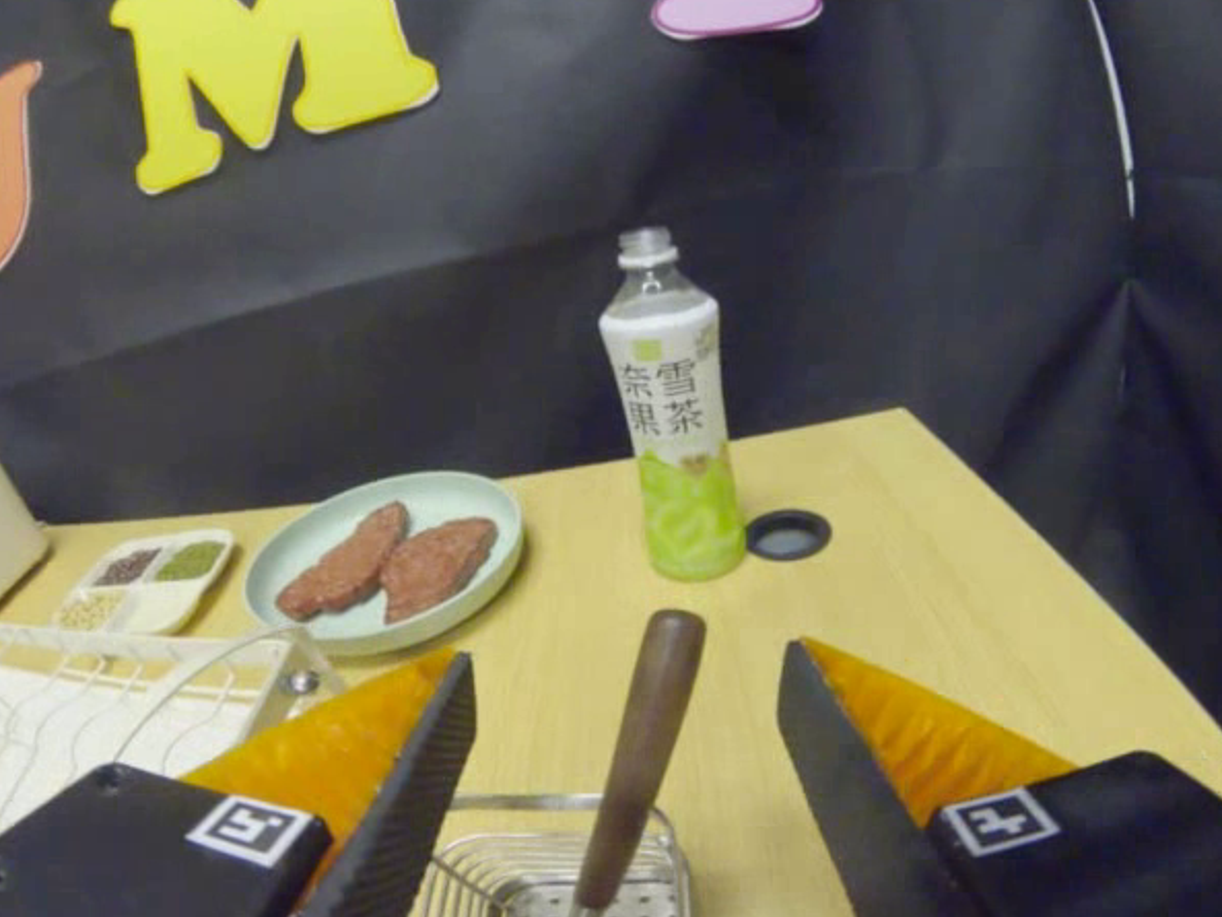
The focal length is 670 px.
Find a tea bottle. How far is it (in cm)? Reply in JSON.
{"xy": [674, 423], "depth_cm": 33.9}
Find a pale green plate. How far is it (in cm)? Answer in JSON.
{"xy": [474, 505], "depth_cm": 47.6}
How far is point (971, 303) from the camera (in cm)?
62.8
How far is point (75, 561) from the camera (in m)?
0.466
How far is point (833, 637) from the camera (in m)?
0.293
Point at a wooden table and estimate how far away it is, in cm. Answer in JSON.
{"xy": [938, 608], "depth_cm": 29.5}
